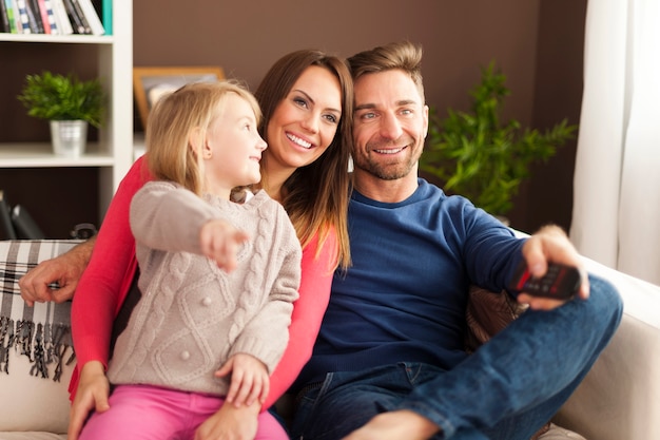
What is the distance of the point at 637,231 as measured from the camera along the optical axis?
2.92 m

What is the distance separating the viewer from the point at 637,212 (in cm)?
293

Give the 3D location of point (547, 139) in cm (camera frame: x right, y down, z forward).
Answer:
(79, -29, 338)

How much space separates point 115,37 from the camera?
2.89 metres

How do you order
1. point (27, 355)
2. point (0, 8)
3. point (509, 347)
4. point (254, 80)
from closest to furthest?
point (509, 347) → point (27, 355) → point (0, 8) → point (254, 80)

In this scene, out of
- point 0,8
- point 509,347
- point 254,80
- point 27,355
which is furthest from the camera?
point 254,80

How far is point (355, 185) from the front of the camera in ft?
6.68

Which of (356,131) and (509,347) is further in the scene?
(356,131)

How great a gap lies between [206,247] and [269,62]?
2.31 meters

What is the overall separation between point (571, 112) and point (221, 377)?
244 centimetres

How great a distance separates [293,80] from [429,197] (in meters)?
0.40

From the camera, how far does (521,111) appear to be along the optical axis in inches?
149

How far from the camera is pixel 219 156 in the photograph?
158 cm

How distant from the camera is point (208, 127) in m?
1.58

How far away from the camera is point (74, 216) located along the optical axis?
3383mm

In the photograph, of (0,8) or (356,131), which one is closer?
(356,131)

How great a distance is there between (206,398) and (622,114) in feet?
6.65

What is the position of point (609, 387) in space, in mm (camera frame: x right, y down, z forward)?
(511, 306, 1698)

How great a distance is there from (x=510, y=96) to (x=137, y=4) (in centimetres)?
152

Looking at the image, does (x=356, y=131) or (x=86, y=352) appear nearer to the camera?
(x=86, y=352)

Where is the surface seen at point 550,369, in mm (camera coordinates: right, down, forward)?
(348, 236, 1464)

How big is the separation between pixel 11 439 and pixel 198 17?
6.50 feet

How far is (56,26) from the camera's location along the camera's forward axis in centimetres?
290
